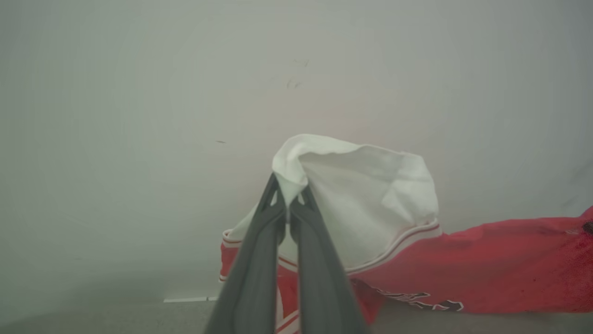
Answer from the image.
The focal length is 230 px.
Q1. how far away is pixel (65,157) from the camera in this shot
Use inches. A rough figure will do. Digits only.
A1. 14

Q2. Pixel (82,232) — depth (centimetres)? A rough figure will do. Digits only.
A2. 40

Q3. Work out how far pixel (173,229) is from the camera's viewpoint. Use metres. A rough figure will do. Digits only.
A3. 0.41

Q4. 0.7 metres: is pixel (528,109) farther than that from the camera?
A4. no

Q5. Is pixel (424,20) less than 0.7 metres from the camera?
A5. yes

